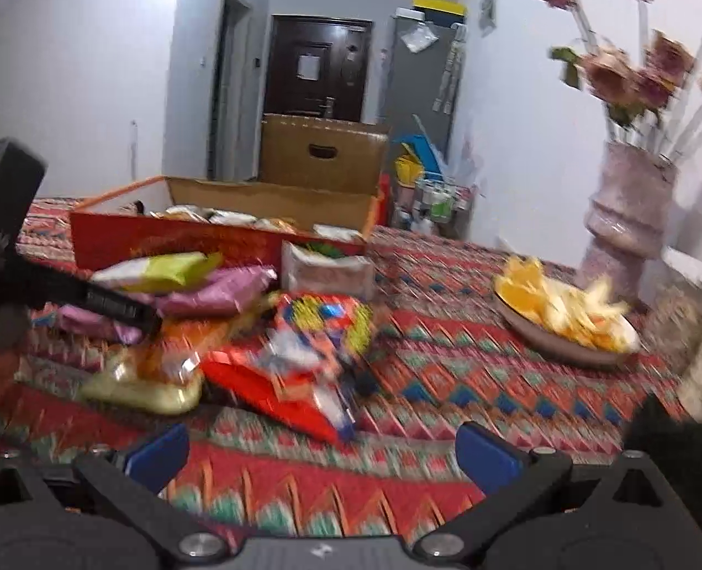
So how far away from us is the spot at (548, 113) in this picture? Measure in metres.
around 1.114 metres
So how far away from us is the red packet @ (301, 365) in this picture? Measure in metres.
around 0.240 metres
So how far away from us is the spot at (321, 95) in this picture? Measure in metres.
around 4.368 metres
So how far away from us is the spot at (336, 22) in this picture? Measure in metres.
around 3.991 metres
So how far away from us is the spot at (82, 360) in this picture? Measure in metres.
around 0.252 metres
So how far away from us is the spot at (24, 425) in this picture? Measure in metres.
around 0.182 metres
